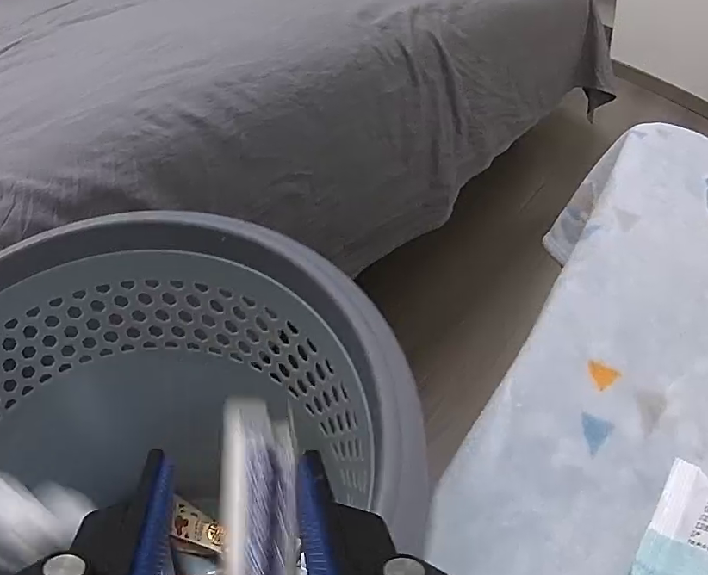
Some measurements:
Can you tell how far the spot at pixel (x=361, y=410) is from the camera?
That's 0.199 m.
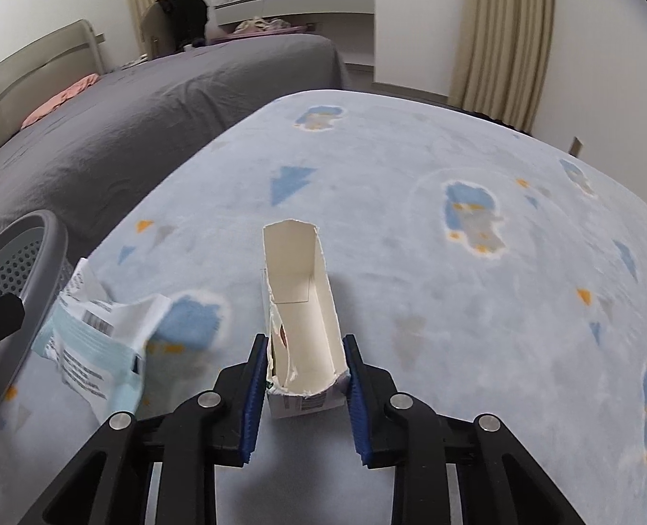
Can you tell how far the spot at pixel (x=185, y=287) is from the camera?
That's 0.161 m.
